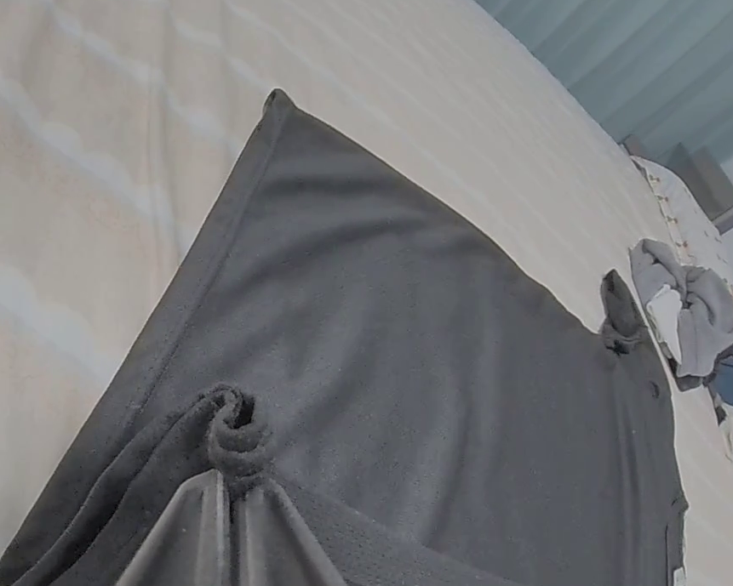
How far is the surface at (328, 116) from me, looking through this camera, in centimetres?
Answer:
31.6cm, roughly.
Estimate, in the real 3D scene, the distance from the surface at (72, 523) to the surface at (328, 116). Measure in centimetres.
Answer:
I'd say 29.9cm.
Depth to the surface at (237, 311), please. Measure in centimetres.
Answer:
The camera is 18.8cm from the surface at (237, 311).
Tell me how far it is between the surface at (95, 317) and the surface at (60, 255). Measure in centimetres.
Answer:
Best guess: 3.0cm.
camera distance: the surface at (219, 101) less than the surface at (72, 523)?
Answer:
no
